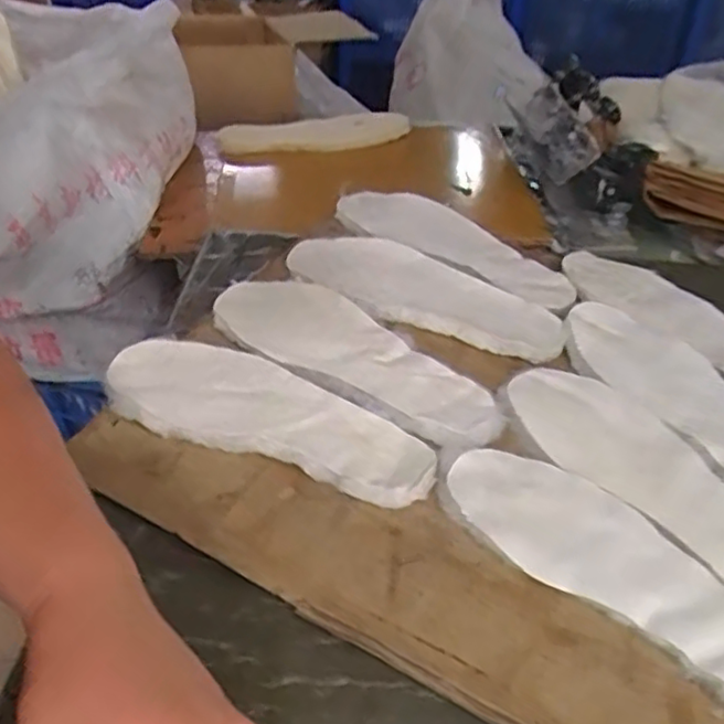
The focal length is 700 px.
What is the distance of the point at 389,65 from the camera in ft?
6.691

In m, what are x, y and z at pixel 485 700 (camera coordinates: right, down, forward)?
(0.074, 0.203, 0.421)

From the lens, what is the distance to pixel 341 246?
70.9 centimetres

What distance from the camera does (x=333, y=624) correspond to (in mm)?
451

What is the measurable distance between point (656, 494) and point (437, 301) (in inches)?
10.17

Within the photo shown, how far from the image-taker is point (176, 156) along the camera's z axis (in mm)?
895

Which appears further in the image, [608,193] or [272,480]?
[608,193]

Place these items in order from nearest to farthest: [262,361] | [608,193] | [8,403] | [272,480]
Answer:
[8,403] → [272,480] → [262,361] → [608,193]

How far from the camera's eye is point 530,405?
0.576 m

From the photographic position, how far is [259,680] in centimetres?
42.7

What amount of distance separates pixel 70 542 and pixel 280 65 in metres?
1.115

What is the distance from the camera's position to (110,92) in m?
0.832

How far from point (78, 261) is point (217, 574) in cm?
48.9

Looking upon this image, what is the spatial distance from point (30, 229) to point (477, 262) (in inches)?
18.51

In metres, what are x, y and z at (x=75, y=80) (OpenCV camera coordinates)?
(-0.335, -0.330, 0.822)

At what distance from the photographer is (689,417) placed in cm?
57.8

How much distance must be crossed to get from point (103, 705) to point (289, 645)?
0.184 m

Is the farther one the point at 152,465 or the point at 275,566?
the point at 152,465

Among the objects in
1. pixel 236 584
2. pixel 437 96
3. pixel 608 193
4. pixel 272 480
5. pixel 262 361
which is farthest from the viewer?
pixel 437 96

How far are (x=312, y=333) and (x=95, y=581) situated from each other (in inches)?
13.17

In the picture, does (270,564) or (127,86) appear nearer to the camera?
(270,564)

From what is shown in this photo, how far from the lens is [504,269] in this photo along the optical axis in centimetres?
70.2

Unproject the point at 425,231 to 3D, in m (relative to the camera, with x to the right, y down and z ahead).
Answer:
(0.067, -0.138, 0.742)
